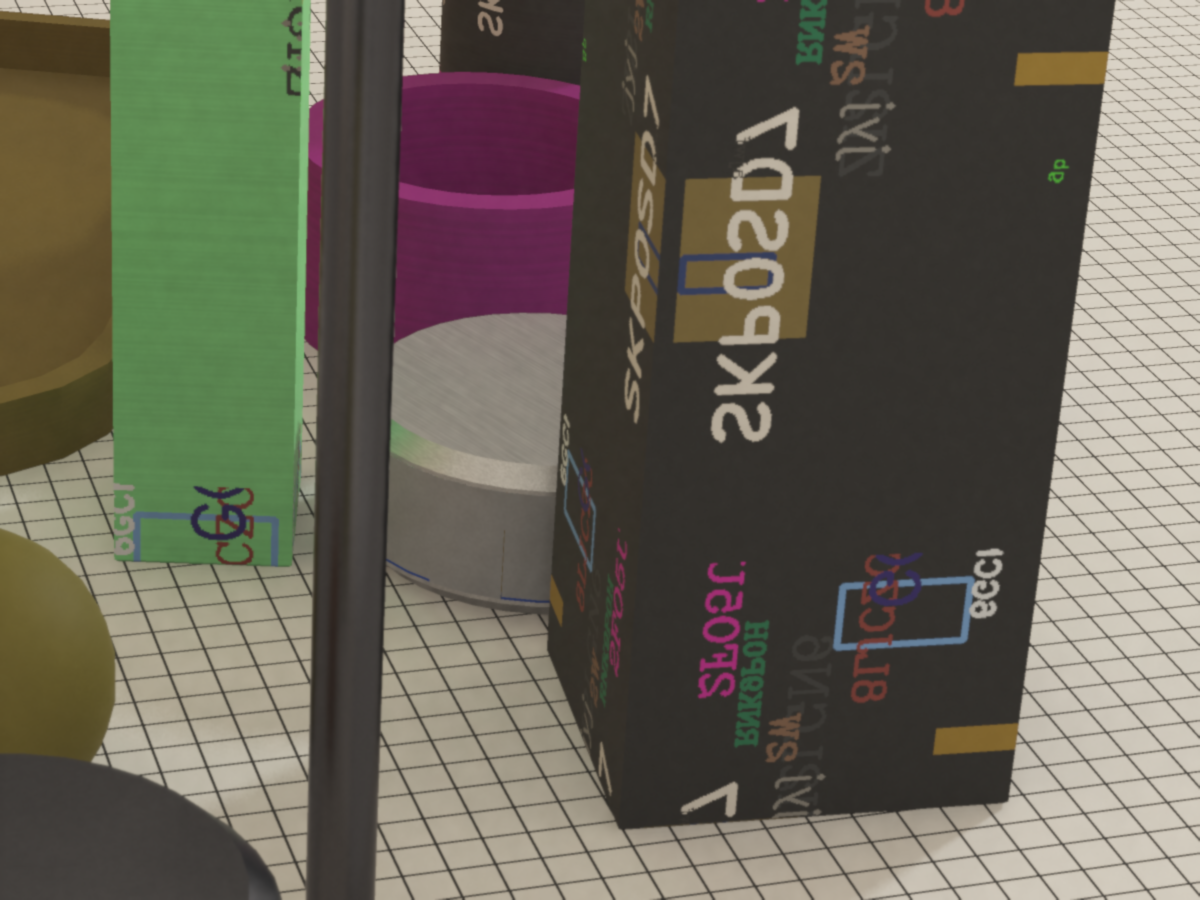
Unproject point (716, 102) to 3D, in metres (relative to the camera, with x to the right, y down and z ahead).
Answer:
(0.020, -0.059, 0.554)

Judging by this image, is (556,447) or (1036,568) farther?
(556,447)

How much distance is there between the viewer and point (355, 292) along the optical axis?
0.501m

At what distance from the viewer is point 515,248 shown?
0.768m

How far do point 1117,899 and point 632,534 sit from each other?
0.113m

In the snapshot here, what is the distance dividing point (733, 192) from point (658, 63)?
2.5 centimetres

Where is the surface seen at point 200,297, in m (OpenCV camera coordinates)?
(-0.082, -0.031, 0.672)

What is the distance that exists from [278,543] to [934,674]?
0.514 feet

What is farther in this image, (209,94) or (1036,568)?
(209,94)

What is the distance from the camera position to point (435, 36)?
1.013 metres

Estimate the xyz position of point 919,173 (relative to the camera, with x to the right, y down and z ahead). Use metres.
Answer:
(0.055, -0.048, 0.568)

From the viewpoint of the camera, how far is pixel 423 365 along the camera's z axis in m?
0.714

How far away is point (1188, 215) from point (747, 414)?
1.201ft

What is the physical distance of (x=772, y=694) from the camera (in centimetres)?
61.0

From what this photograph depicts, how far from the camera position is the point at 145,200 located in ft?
2.173

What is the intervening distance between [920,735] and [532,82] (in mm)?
277

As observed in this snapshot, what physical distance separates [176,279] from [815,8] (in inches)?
6.94

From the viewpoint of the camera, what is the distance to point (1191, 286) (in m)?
0.870

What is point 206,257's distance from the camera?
2.193 ft

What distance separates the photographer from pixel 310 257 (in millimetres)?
794
